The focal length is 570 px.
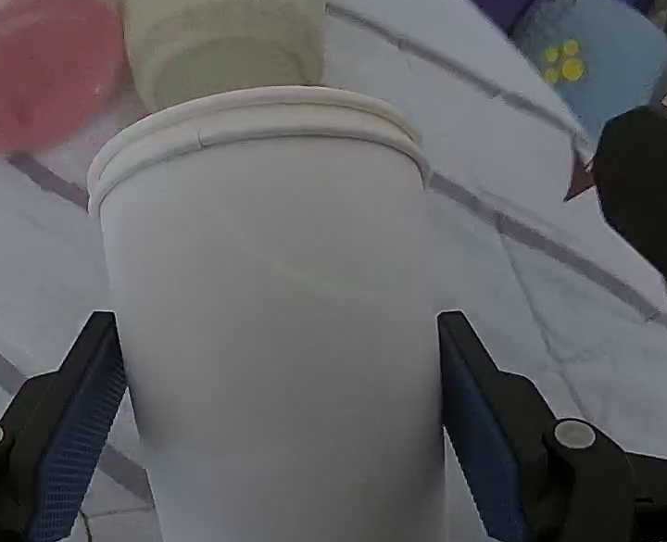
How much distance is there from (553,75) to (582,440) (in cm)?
58.1

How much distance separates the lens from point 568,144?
0.208 meters

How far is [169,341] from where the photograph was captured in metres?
0.088

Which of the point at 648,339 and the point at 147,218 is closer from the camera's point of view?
the point at 147,218

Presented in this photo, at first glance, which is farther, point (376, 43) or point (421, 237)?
point (376, 43)

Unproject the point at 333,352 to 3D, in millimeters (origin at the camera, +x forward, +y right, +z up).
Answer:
(87, 0, -12)

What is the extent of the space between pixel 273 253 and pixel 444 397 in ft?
0.146

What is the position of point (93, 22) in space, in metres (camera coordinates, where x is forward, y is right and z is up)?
(0.149, -0.072, 0.074)

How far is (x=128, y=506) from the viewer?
13.3 cm

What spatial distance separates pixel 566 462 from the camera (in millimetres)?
74

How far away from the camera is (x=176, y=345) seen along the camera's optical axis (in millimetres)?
87

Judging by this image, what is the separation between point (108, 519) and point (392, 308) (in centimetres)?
9.6

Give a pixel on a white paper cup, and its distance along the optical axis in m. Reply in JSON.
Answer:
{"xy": [277, 334], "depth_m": 0.085}

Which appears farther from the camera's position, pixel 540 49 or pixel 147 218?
pixel 540 49

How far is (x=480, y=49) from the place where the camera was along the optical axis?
225 millimetres

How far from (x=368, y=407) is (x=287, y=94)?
0.051 m

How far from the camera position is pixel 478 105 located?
20.7cm

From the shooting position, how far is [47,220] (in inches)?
6.44
